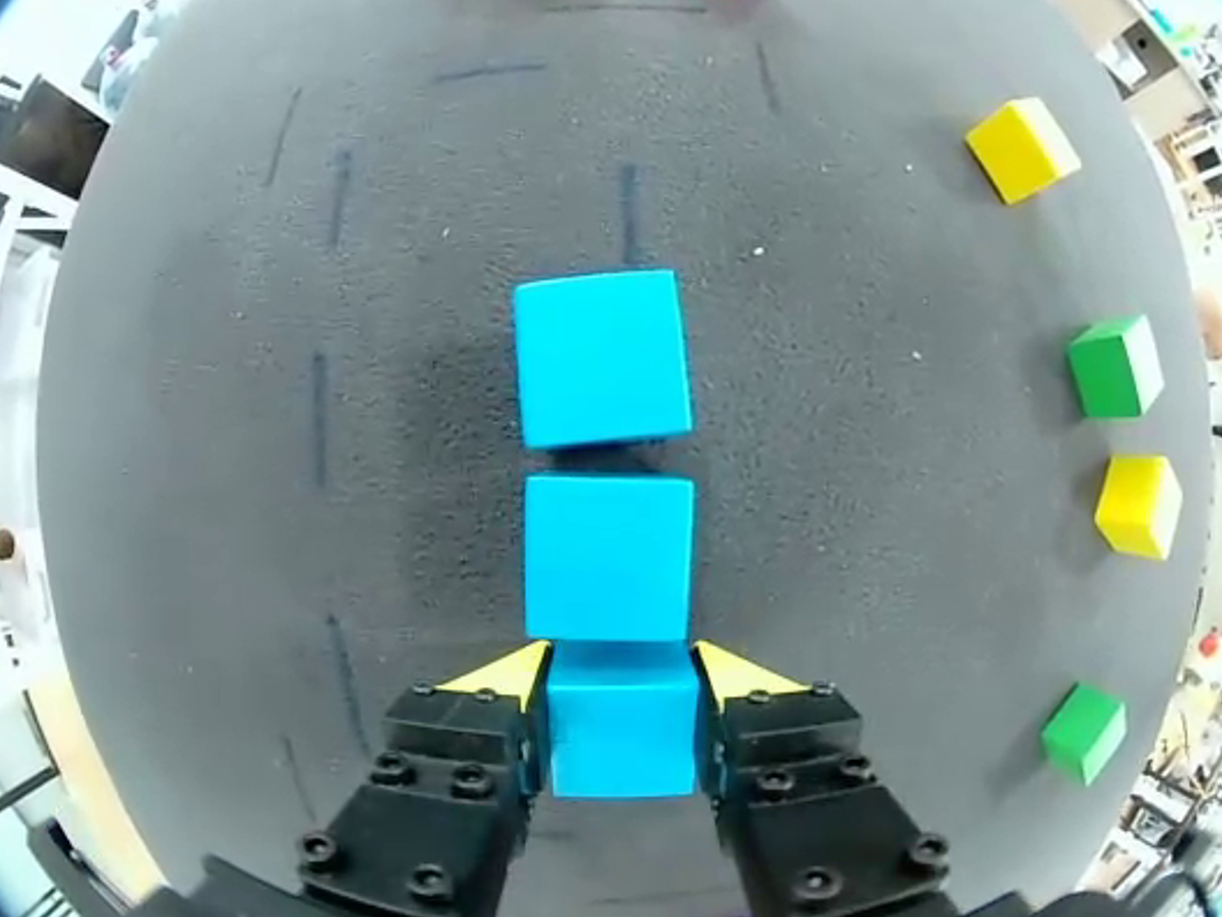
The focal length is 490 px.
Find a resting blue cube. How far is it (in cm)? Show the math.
Location: (602, 348)
Opposite edges: (520, 366), (684, 350)
Span in pixels = √((684 − 520)² + (366 − 350)²) = 165 px
True span ≈ 2.9 cm
Depth = focal length × true span / span in pixels = 490 × 2.9 / 165 = 8.6 cm
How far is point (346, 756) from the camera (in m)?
0.110
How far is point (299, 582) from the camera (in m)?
0.109
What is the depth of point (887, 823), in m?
0.048
